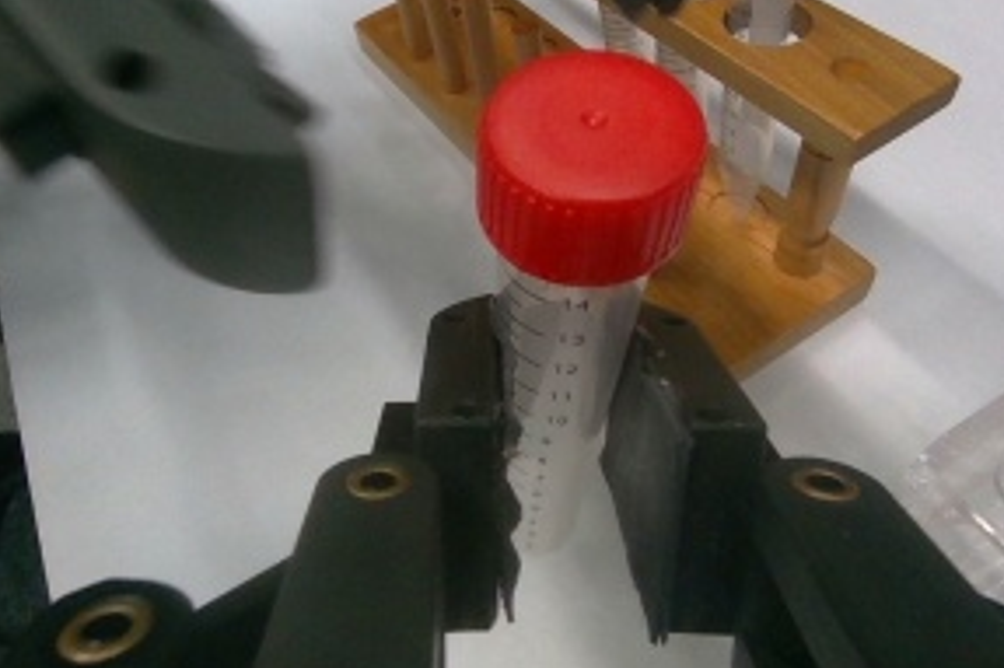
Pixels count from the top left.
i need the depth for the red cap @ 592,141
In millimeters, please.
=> ~54 mm.
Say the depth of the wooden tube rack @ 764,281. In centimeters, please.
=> ~24 cm.
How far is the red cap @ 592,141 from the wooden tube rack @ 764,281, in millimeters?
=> ~200 mm.
